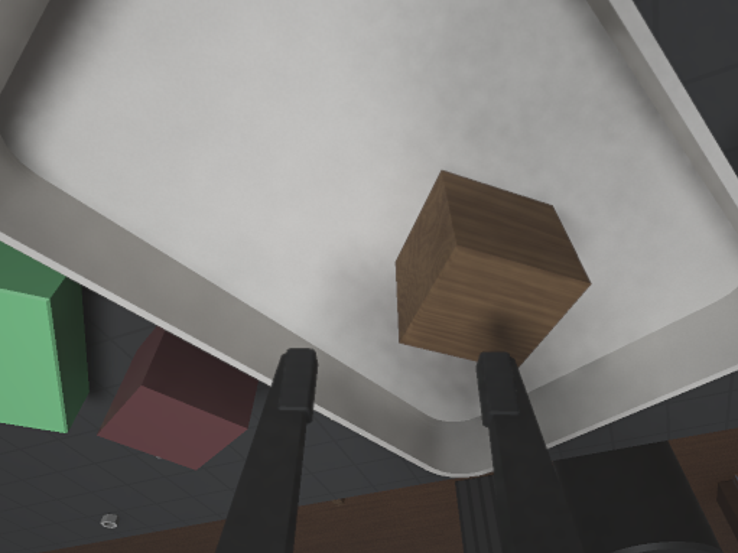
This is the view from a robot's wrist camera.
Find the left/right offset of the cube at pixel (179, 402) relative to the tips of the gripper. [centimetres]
7.4 left
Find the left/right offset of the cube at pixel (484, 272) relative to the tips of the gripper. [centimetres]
2.3 right
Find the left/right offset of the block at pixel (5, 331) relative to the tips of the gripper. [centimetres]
13.8 left
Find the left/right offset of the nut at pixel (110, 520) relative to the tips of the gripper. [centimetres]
17.9 left
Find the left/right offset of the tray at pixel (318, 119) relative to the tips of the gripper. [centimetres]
2.4 left
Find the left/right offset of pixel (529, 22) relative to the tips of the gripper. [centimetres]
3.3 right
